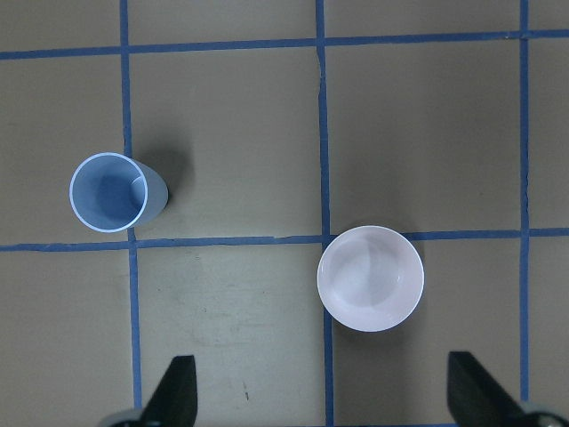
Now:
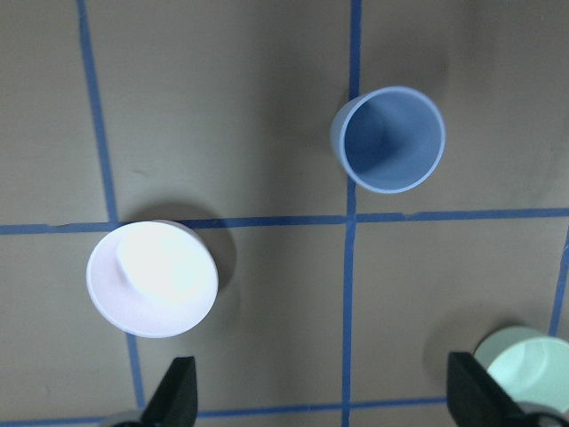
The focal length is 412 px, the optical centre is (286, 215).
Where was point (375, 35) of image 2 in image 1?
[538, 86]
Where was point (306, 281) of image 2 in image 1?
[486, 290]
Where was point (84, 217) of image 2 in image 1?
[302, 230]
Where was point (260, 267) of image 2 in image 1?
[445, 276]
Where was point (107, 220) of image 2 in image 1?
[321, 233]
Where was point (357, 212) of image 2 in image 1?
[531, 227]
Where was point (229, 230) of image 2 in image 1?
[420, 243]
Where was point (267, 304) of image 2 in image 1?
[451, 312]
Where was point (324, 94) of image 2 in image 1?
[499, 131]
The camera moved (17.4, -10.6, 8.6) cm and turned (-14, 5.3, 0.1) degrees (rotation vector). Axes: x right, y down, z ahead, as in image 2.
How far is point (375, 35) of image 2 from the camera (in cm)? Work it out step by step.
Same point in image 1: (538, 86)
Lens distortion: small
Without the rotation = (538, 86) rotated by (14, -5.3, -0.1) degrees = (513, -26)
Parallax in x = 513 - 375 = 138 px
Pixels from centre = 513 - 286 = 227 px
Depth = (focal length × move right - pixels from centre × move ahead) / parallax = (412 × 17.4 - 227 × 8.6) / 138 = (7168.8 - 1952.2) / 138 = 5216.6 / 138 = 37.8 cm
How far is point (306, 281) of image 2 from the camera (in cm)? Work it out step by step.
Same point in image 1: (486, 290)
Lens distortion: small
Without the rotation = (486, 290) rotated by (14, -5.3, -0.1) degrees = (438, 187)
Parallax in x = 438 - 306 = 132 px
Pixels from centre = 438 - 286 = 152 px
Depth = (focal length × move right - pixels from centre × move ahead) / parallax = (412 × 17.4 - 152 × 8.6) / 132 = (7168.8 - 1307.2) / 132 = 5861.6 / 132 = 44.4 cm
